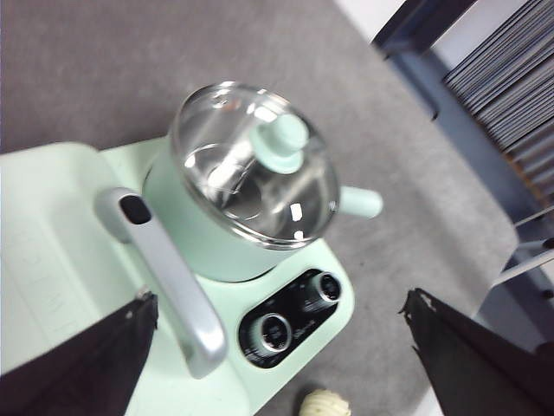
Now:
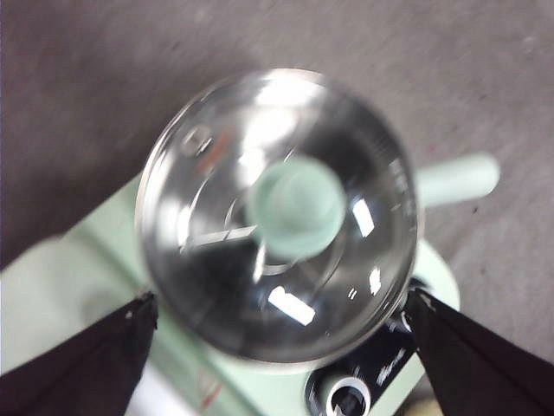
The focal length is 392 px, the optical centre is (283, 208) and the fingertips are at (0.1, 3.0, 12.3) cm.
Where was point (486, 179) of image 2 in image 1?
[374, 206]
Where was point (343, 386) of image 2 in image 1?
[274, 316]
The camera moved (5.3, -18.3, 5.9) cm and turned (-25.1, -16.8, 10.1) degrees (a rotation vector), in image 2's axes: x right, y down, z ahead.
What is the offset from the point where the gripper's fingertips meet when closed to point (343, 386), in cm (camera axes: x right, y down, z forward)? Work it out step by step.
Match in image 1: (274, 316)
Lens distortion: small
Corrected for the turn = (274, 316) rotated by (25.1, 16.8, -10.1) degrees = (396, 131)
Shift in y = 131 − 386 = -255 px
Pixels from centre = 131 − 208 = -77 px
Depth = (focal length × move down − pixels from centre × move ahead) / shift = (392 × (-18.3) − (-77) × 5.9) / (-255) = (-7173.6 − (-454.3)) / (-255) = -6719.3 / (-255) = 26.4 cm
Right of the camera = (x − centre x) × depth / focal length = (343 − 283) × 26.4 / 392 = 4.0 cm
Down from the camera = (y − centre y) × depth / focal length = (386 − 208) × 26.4 / 392 = 12.0 cm
Offset = (right, down, depth) − fingertips = (4.0, 12.0, 26.4) − (0.1, 3.0, 12.3) = (3.9, 9.0, 14.1) cm
Between the fingers? no
